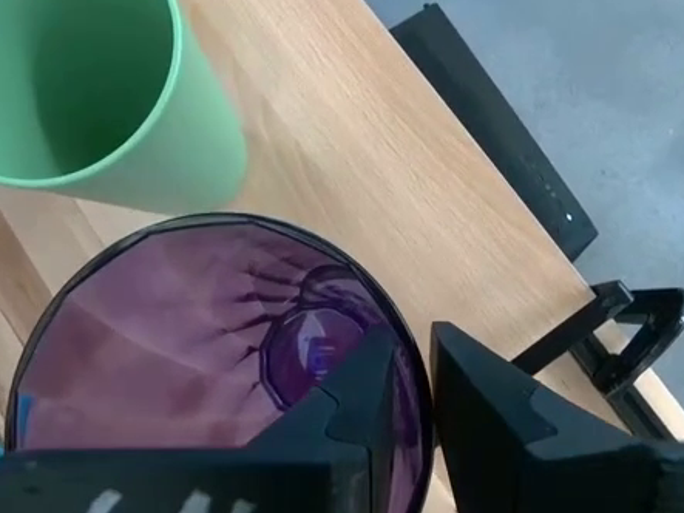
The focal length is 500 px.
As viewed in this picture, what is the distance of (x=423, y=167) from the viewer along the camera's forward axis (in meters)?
0.265

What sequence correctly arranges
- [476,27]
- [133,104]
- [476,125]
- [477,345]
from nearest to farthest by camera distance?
[477,345]
[133,104]
[476,125]
[476,27]

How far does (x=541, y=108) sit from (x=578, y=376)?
39.29 inches

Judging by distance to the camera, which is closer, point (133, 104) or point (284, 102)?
point (133, 104)

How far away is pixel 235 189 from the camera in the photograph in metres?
0.269

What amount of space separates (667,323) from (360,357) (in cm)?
34.3

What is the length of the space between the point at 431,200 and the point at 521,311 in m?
0.074

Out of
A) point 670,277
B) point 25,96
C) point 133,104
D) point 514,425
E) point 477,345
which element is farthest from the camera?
point 670,277

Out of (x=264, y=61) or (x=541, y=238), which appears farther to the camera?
(x=264, y=61)

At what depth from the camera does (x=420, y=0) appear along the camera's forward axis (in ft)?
4.191

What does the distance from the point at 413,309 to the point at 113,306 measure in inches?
6.42

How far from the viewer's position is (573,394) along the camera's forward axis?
0.385 meters

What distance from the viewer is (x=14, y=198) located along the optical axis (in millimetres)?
446

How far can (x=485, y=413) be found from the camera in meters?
0.070

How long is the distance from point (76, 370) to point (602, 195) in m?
1.275

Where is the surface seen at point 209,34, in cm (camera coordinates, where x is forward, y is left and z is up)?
(28.7, 7.5, 12.6)

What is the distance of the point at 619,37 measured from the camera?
121.5cm

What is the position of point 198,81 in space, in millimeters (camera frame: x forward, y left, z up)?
(173, 49, 60)

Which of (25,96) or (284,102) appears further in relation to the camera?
(284,102)

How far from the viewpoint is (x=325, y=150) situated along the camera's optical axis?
27.2 cm

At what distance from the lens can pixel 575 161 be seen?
1190 mm

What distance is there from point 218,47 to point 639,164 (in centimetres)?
119.8

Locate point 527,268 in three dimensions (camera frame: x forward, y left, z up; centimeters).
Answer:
(25.2, -9.6, -0.6)
